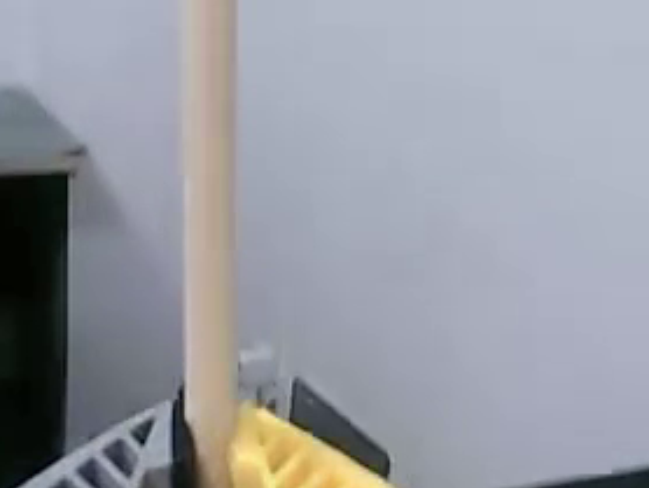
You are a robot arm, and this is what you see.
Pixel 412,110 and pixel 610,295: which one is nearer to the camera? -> pixel 610,295
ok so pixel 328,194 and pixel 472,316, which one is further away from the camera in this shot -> pixel 328,194
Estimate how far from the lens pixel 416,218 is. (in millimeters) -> 1090 millimeters
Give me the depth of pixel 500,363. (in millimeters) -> 1006 millimeters
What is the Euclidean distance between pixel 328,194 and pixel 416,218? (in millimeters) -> 156 millimeters
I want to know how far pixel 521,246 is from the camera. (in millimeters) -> 973 millimeters
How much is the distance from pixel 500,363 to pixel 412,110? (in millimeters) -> 268 millimeters
